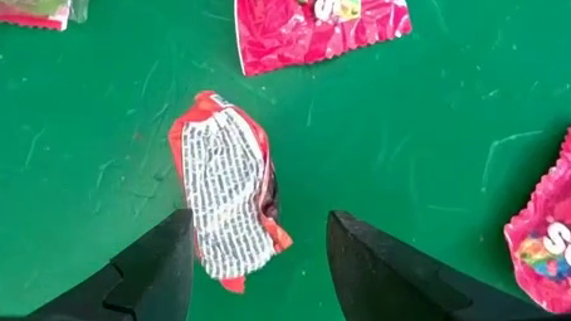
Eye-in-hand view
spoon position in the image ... No spoon in this image
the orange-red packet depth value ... 139mm
